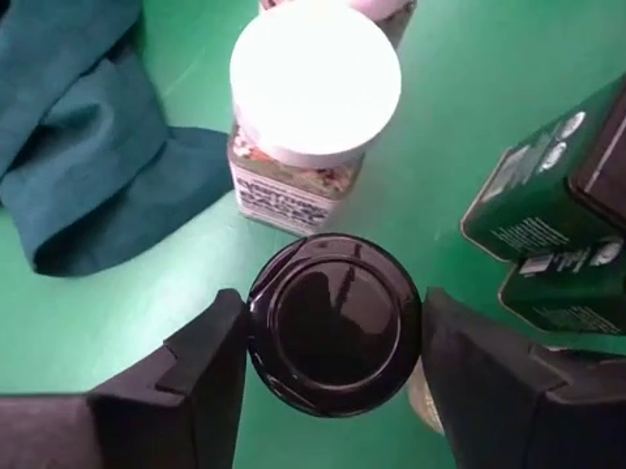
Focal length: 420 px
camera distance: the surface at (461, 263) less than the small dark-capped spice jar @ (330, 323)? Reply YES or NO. NO
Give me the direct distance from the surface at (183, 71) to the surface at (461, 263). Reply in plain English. 17.6 cm or so.
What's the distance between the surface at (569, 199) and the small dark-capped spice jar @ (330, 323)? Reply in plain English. Estimated: 10.1 cm.
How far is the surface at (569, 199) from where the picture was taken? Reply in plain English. Roughly 14.7 cm from the viewpoint.
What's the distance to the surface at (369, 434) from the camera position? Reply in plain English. Roughly 19.9 cm.
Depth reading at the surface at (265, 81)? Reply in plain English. Estimated at 10.8 cm.
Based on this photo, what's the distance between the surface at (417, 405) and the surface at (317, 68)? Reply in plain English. It comes to 15.9 cm.
